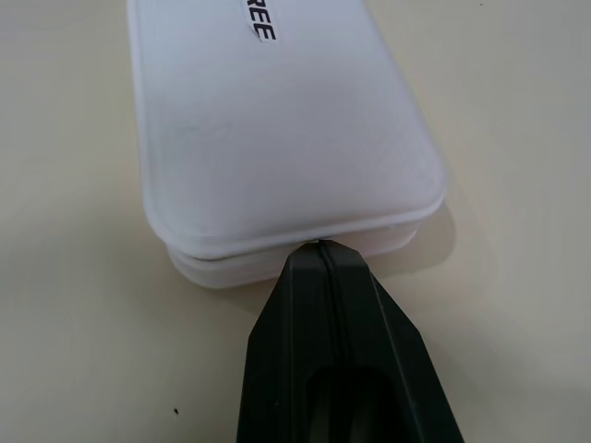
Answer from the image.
| the box at (277, 139) depth value | 95 mm |
| the surface at (182, 165) observed depth | 89 mm |
| farther one between the surface at (378, 43) and the surface at (402, 199) | the surface at (378, 43) |
| measured depth of the surface at (250, 270) | 94 mm |
| line length the box at (277, 139) to the surface at (182, 165) | 25 mm |
| the surface at (163, 63) distance to camera | 103 mm |
| the surface at (243, 73) camera distance | 103 mm |
| the surface at (314, 222) observed depth | 86 mm |
